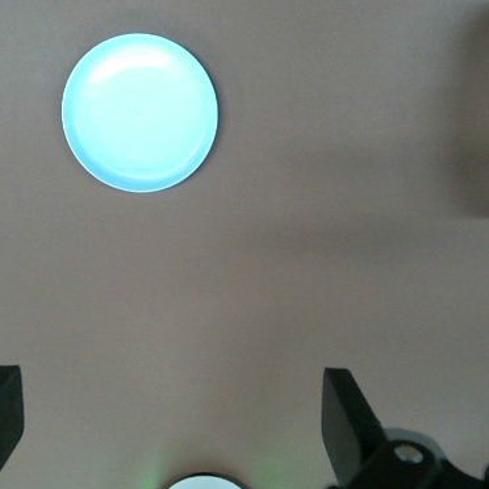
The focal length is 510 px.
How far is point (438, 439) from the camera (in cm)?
70.4
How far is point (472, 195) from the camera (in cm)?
62.6
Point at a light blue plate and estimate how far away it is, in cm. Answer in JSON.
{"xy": [139, 103], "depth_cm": 60.9}
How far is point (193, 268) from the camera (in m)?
0.661
